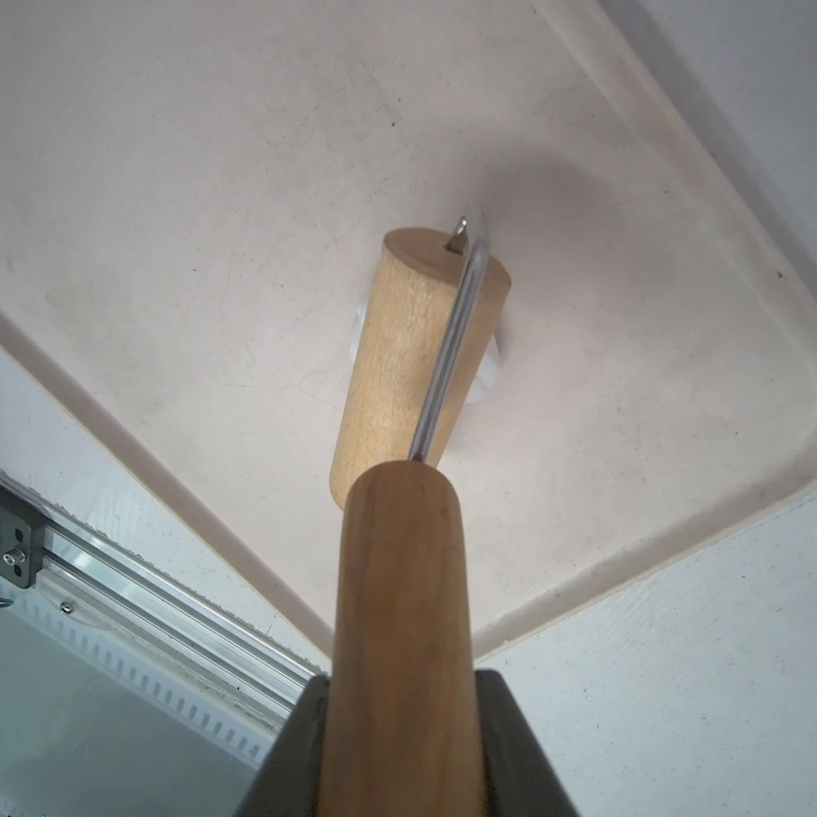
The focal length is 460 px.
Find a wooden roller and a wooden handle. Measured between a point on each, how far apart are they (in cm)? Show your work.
Wooden roller: pixel (417, 276), depth ≈ 13.0 cm
Wooden handle: pixel (404, 744), depth ≈ 6.7 cm
Difference across the image ≈ 8.3 cm
Depth difference = 13.0 - 6.7 = 6.3 cm
Distance = √(difference across the image² + depth difference²) = √(8.3² + 6.3²) = 10.4 cm
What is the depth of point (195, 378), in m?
0.231
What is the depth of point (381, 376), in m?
0.145
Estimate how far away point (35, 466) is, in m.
0.295
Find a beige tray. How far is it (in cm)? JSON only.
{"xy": [145, 177], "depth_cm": 19.6}
